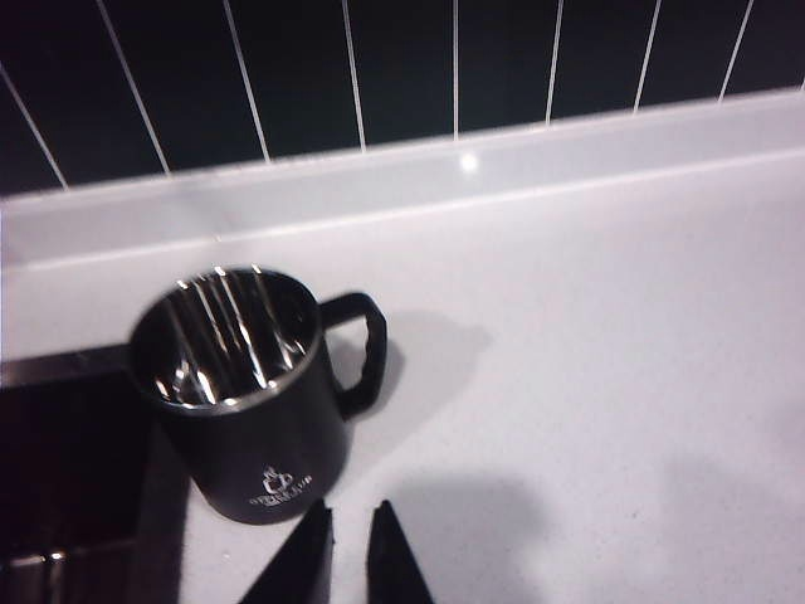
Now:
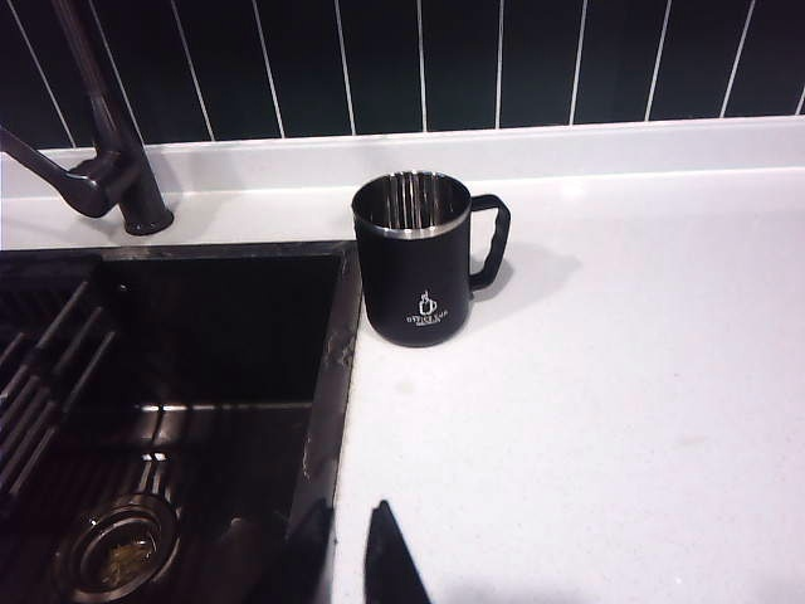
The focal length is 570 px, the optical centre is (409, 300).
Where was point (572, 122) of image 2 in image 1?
[458, 133]
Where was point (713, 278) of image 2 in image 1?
[657, 341]
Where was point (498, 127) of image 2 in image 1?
[365, 149]
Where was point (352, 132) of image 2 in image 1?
[165, 171]
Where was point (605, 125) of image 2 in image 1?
[499, 134]
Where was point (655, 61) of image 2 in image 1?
[553, 50]
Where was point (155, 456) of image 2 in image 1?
out of view
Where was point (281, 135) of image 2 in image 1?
[63, 186]
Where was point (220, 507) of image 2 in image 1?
out of view
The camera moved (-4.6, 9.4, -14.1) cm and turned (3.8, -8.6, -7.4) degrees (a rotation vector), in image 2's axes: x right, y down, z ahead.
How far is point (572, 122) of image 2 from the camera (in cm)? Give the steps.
Match in image 1: (458, 133)
Lens distortion: small
Without the rotation = (458, 133) rotated by (-3.8, 8.6, 7.4) degrees = (563, 183)
Parallax in y = 183 - 122 = 61 px
Pixels from centre = 183 - 300 = -117 px
Depth = (focal length * move down - pixels from centre * move ahead) / parallax = (570 * 9.4 - (-117) * (-14.1)) / 61 = (5358 - 1649.7) / 61 = 3708.3 / 61 = 60.8 cm
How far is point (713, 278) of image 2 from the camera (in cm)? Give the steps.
Match in image 1: (657, 341)
Lens distortion: small
Without the rotation = (657, 341) rotated by (-3.8, 8.6, 7.4) degrees = (759, 425)
Parallax in y = 425 - 278 = 147 px
Pixels from centre = 425 - 300 = 125 px
Depth = (focal length * move down - pixels from centre * move ahead) / parallax = (570 * 9.4 - 125 * (-14.1)) / 147 = (5358 - (-1762.5)) / 147 = 7120.5 / 147 = 48.4 cm
